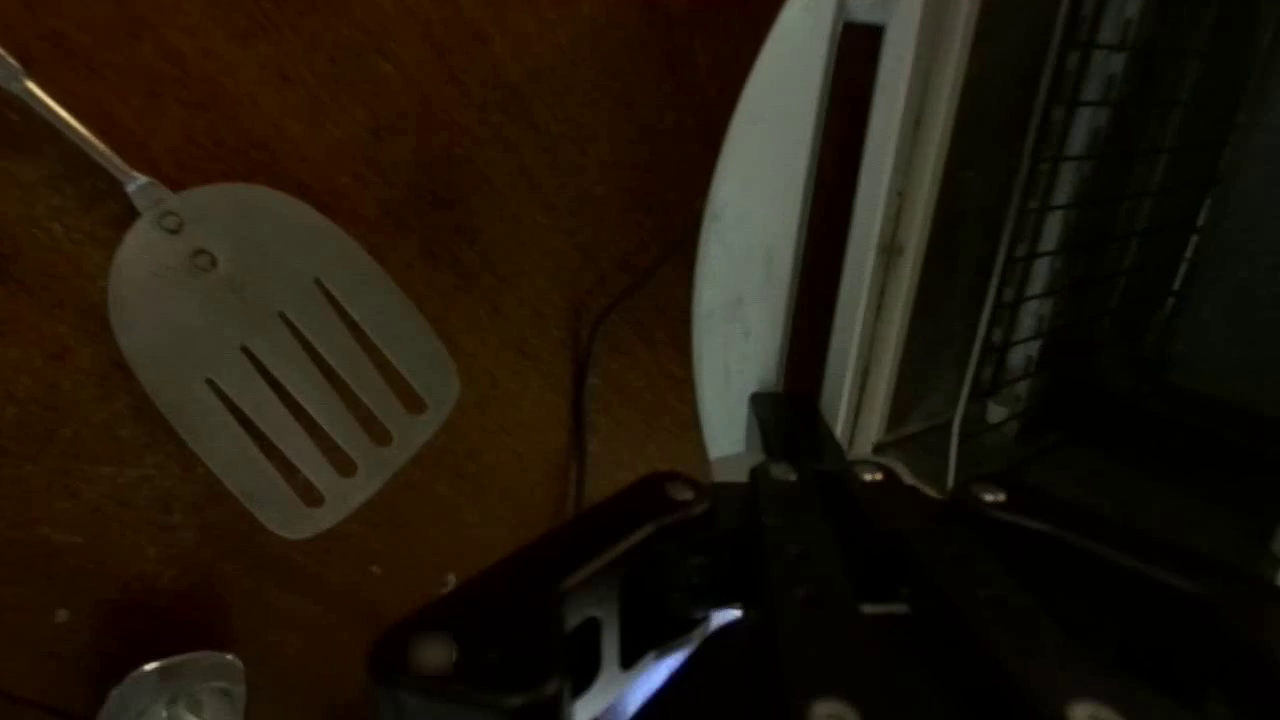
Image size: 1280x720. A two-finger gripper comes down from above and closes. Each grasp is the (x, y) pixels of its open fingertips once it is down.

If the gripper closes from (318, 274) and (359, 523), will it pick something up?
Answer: No

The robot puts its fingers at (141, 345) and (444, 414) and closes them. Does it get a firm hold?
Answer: No

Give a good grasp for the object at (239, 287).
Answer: [[173, 478], [421, 277]]

